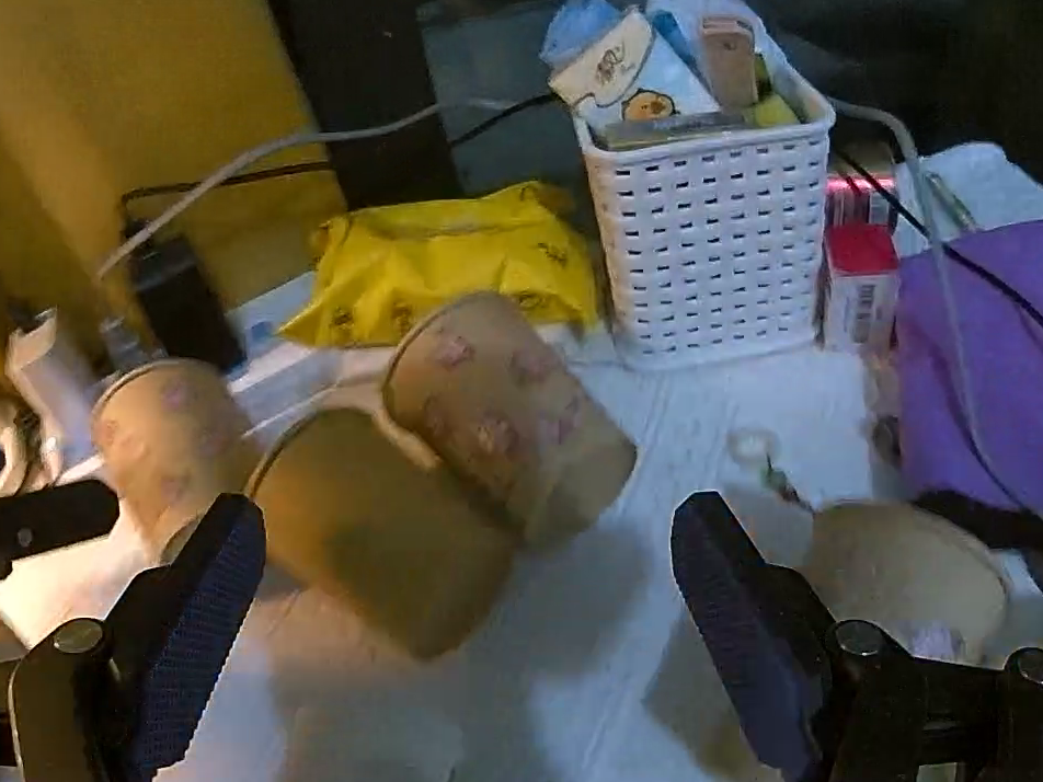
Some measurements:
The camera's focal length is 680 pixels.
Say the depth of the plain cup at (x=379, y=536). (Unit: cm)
21.4 cm
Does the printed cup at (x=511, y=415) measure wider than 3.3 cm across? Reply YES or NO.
YES
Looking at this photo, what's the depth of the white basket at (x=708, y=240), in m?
0.258 m
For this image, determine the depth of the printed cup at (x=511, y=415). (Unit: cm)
23.3 cm
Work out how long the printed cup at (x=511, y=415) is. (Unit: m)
0.100 m
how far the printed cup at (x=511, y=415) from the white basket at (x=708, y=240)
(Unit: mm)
107 mm
